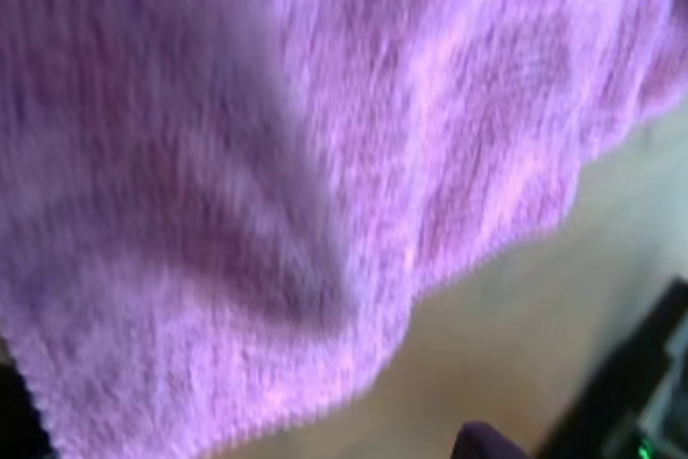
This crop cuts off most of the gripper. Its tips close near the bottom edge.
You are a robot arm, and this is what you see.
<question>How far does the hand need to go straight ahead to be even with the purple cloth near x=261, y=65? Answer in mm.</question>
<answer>Around 17 mm forward.</answer>
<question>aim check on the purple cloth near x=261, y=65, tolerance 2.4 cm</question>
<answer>No.</answer>
